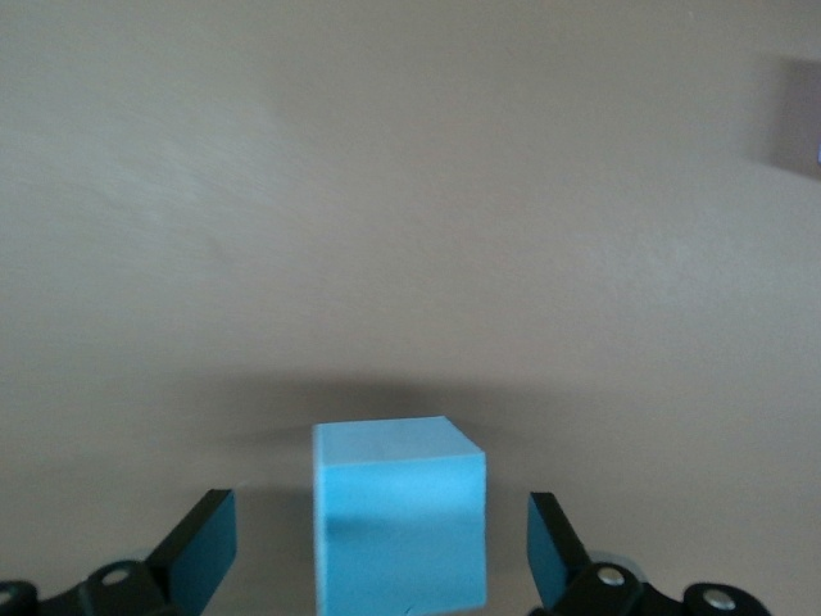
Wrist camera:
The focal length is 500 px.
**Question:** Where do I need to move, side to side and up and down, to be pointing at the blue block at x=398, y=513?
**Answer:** 5 mm to the right / 3 mm down

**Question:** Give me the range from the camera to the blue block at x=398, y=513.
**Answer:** 162 mm

